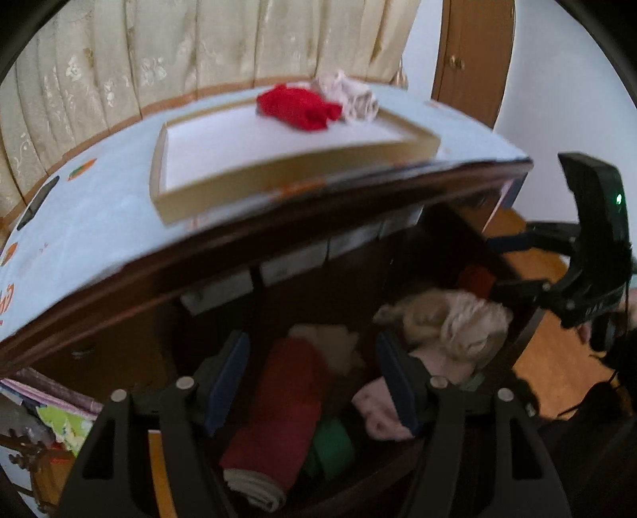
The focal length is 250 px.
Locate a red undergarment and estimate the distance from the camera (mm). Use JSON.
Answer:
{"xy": [299, 106], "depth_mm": 245}

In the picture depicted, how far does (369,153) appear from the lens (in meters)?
0.195

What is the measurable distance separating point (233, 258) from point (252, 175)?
67mm

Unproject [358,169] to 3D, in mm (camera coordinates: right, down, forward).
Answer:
(42, -91, 200)

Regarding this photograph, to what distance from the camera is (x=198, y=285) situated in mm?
199

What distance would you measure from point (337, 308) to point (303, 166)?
182 mm

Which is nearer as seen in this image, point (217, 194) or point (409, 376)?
point (409, 376)

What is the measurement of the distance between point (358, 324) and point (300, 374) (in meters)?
0.119

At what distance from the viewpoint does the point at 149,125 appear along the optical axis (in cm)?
38.3

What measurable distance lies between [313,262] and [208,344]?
174 millimetres

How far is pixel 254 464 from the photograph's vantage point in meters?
0.129

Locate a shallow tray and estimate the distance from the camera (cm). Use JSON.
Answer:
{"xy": [278, 175], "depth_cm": 17.4}

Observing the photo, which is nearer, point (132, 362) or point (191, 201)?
point (191, 201)

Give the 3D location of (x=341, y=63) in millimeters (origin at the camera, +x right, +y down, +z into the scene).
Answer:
(95, -654, 552)

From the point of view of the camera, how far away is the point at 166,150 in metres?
0.256

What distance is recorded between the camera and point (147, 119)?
428mm

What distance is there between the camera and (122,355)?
235 millimetres

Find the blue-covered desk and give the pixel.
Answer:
(80, 222)

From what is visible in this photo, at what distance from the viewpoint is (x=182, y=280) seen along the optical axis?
0.591 ft

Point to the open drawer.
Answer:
(358, 490)

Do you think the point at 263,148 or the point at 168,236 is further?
the point at 263,148

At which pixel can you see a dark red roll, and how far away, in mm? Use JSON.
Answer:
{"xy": [278, 410], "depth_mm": 162}

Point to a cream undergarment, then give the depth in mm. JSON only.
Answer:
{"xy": [354, 97], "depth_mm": 271}
